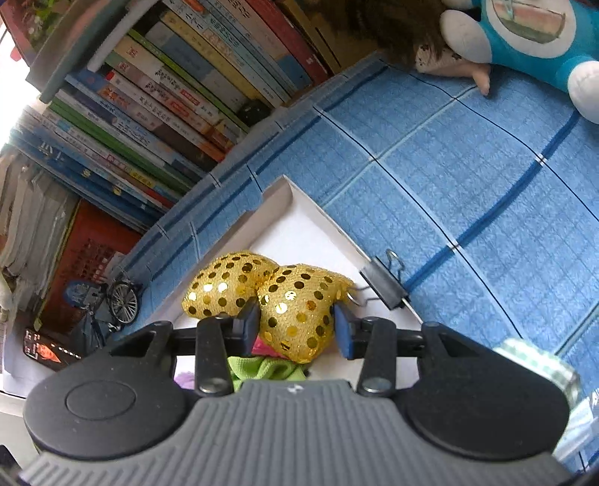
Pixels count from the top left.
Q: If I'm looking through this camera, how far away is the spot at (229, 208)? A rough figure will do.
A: I'd estimate 33cm.
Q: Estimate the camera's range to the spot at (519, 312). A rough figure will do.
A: Roughly 13cm from the viewpoint.
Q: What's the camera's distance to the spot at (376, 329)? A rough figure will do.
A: Somewhere near 9cm.
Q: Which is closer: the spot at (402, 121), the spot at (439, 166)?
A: It's the spot at (439, 166).
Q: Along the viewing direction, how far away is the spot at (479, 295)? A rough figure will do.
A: Roughly 15cm from the viewpoint.
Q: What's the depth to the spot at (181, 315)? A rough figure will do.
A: Around 29cm.
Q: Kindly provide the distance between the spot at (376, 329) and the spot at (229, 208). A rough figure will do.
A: It's about 27cm.
